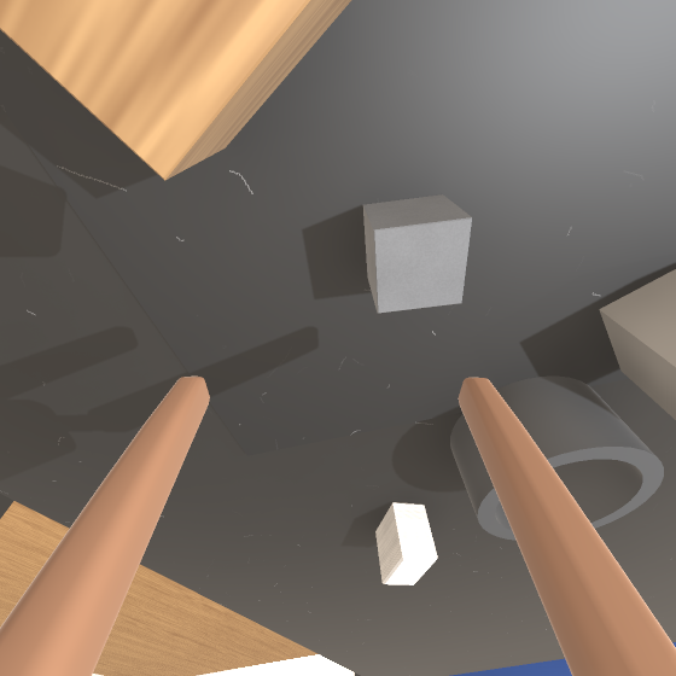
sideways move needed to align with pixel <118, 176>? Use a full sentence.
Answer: Centering the tool tip on pixel <118, 176> calls for a sideways translation of 7.9cm to the left.
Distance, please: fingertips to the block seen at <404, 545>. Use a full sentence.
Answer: The distance from the fingertips to the block seen at <404, 545> is 20.3cm.
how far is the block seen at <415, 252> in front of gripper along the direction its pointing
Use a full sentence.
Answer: The fingertips would draw even with the block seen at <415, 252> after a forward move of 3.2cm.
